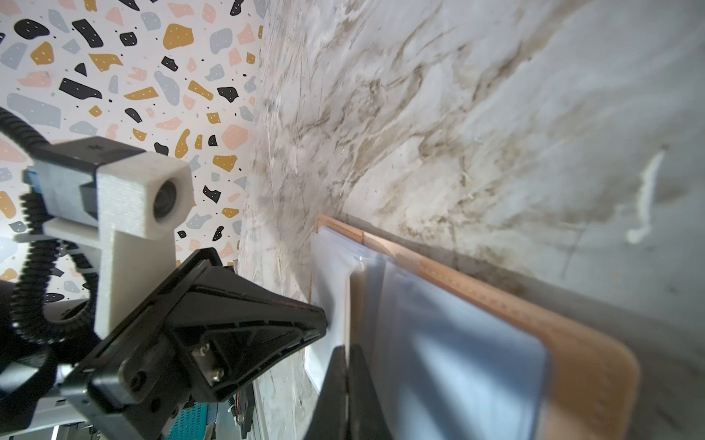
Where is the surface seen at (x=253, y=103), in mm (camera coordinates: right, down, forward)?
(-237, -266, 613)

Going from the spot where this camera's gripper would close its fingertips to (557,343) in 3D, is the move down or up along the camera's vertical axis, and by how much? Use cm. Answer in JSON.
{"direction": "up", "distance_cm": 2.1}

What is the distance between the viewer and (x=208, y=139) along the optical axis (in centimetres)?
59.4

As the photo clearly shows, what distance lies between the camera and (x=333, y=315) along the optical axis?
15.4 centimetres

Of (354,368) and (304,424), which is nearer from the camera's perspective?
(354,368)

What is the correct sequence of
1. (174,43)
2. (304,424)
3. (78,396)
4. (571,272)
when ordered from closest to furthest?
(571,272) < (78,396) < (304,424) < (174,43)

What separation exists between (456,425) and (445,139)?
97 millimetres

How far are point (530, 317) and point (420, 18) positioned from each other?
12.4 centimetres

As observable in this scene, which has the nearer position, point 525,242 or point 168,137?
point 525,242

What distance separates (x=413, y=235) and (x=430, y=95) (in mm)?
58

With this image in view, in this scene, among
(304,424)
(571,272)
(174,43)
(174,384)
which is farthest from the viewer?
(174,43)

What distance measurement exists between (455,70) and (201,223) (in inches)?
27.13

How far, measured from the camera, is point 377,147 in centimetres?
13.9

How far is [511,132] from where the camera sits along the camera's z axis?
77 millimetres

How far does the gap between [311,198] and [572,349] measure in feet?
0.62

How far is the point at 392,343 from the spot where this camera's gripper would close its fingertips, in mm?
29

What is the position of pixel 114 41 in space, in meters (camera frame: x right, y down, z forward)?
(-0.461, -0.327, 0.485)

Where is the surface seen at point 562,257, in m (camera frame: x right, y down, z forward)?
(0.056, 0.010, 0.064)

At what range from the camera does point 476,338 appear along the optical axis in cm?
8.0

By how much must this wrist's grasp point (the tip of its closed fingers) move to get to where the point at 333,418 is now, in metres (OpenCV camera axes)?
(-0.003, -0.003, -0.033)

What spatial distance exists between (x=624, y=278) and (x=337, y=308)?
0.403 ft

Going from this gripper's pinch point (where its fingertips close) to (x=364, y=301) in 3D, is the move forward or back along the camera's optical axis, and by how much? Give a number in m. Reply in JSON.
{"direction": "forward", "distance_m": 0.036}

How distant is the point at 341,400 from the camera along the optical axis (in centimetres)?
6.7

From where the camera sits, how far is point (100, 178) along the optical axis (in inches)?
3.90

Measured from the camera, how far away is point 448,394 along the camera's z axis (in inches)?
3.46

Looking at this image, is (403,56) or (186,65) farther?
(186,65)

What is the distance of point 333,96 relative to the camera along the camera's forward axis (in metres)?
0.19
